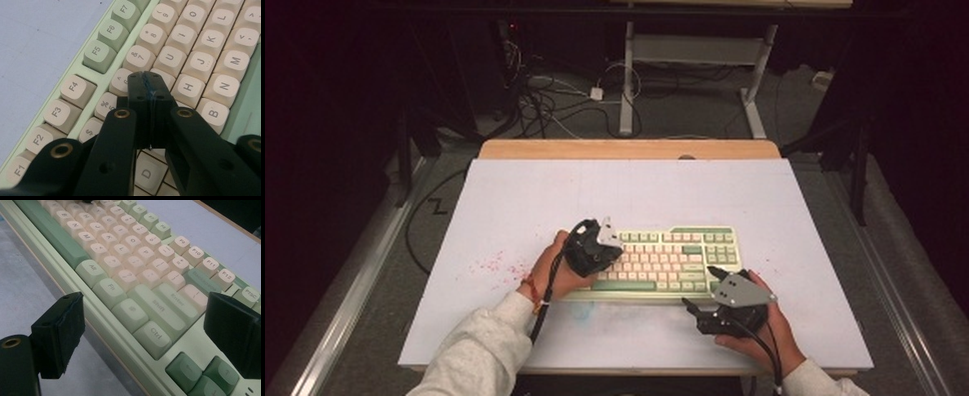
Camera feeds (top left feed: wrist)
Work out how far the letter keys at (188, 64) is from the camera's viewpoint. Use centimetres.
11.4cm
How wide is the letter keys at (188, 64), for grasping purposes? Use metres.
0.016m
